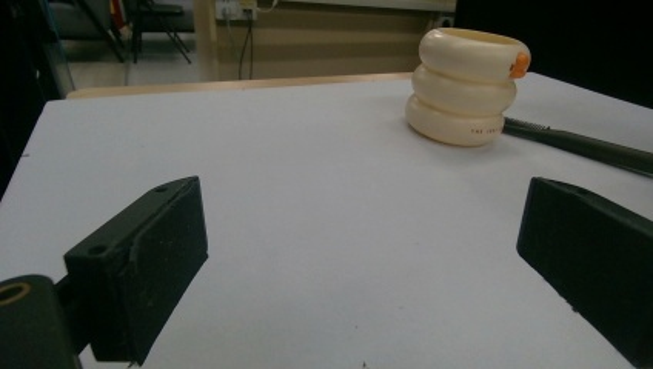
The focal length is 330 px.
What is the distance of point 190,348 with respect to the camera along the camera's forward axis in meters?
0.135

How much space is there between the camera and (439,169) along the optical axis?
0.942ft

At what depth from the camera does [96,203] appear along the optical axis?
8.12 inches

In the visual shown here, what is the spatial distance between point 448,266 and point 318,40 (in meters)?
1.622

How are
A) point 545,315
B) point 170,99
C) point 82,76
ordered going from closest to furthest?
1. point 545,315
2. point 170,99
3. point 82,76

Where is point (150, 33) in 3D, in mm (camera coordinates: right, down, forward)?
(-1842, -1593, 3489)

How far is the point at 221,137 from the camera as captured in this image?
0.301 metres

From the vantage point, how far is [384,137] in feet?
1.096

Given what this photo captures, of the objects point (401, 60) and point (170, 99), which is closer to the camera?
point (170, 99)

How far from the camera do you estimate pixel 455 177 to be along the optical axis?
0.916 ft

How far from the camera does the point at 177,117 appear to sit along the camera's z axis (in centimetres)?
32.9

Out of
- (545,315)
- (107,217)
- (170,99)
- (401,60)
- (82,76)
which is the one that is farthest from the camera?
(82,76)

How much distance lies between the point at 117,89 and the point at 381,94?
1.118 ft

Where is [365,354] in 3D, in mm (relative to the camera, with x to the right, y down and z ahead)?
(17, 72, 140)

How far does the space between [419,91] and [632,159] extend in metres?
0.206

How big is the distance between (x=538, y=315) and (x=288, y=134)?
23.7 centimetres

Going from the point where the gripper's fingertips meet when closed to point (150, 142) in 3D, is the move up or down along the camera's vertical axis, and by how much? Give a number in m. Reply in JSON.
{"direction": "up", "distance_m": 0.042}

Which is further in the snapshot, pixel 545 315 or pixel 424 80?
pixel 424 80

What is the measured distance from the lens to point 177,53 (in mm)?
3195

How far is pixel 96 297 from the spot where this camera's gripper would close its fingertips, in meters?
0.076

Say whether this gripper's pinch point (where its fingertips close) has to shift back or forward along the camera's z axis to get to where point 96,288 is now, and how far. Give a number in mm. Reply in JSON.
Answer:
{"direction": "back", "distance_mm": 55}

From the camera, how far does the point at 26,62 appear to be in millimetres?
1020

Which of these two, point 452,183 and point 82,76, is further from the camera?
point 82,76

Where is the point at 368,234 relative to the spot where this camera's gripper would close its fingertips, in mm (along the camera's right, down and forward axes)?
(17, 25, 95)

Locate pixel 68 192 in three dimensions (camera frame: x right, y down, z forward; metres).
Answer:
(-0.166, 0.006, 0.214)

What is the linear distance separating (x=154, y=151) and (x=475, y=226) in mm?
249

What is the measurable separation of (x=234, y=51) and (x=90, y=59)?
6.978ft
